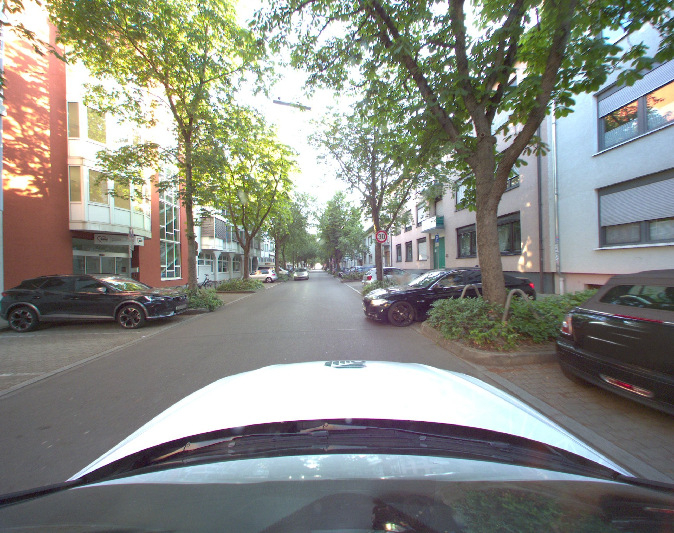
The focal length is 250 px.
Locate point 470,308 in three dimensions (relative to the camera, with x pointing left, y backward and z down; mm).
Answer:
(-2818, -5502, 927)

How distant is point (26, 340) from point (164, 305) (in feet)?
8.91

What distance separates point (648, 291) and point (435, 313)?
308 cm

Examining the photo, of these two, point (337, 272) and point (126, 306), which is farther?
point (337, 272)

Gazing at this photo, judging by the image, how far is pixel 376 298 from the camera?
264 inches

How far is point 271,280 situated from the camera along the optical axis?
27.9 metres

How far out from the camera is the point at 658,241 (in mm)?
6750

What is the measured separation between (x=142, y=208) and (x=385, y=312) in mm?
14865

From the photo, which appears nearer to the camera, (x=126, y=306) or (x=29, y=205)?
(x=126, y=306)

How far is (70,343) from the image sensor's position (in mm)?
5756

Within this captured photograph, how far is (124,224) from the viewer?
504 inches

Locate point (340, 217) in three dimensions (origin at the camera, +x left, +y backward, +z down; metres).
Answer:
(0.20, -35.10, -6.57)

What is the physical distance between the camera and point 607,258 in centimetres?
784

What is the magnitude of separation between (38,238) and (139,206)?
639 centimetres

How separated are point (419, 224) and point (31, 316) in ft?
75.2

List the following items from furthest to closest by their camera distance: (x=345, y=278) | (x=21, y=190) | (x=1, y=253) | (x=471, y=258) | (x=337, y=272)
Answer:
(x=337, y=272) → (x=345, y=278) → (x=471, y=258) → (x=21, y=190) → (x=1, y=253)

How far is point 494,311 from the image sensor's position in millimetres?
4462

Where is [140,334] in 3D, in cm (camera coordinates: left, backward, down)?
(521, -654, 177)

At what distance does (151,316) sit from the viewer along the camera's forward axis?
715 centimetres

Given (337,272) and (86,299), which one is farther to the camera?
(337,272)

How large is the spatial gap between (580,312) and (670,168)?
7335 mm

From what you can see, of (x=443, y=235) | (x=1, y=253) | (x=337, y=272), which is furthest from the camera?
(x=337, y=272)

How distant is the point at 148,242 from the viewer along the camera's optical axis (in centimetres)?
1642
